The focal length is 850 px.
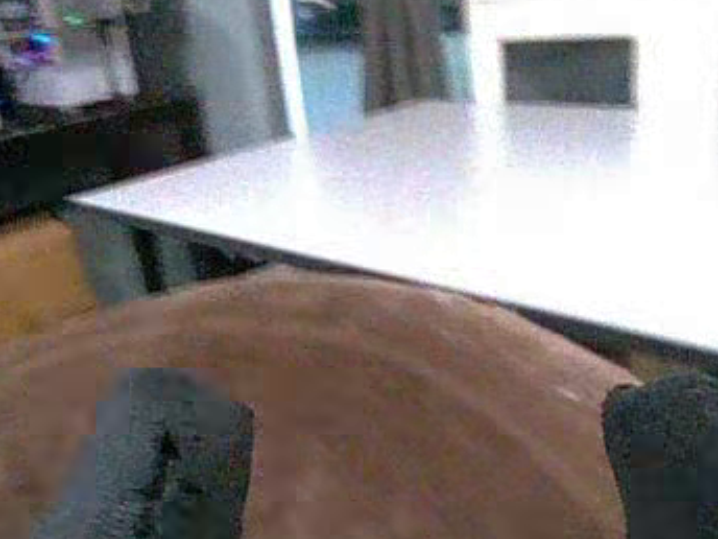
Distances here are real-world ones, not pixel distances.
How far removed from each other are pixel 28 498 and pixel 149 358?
15.1 centimetres

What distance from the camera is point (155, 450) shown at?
0.249ft

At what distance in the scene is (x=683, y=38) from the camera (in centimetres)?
110.5

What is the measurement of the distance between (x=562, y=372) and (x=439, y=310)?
11.0cm

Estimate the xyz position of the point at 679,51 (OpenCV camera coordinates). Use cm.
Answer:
(41.6, -28.3, 111.4)

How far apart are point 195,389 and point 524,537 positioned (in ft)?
1.18

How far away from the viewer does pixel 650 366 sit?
1.716 ft

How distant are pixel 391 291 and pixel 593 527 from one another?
25.8cm

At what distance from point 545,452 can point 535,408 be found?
0.106 feet

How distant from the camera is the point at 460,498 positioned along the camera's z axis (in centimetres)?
45.5

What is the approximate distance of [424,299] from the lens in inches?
23.07

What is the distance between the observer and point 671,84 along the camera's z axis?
113.8 centimetres

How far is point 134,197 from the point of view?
1.03 metres

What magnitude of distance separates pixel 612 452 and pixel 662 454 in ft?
0.06

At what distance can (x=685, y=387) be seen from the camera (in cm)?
9.1

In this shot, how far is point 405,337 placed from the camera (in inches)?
21.87

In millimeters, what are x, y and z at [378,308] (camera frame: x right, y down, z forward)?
(13, 27, 592)

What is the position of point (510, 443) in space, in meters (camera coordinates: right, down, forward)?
(0.082, 0.095, 0.454)
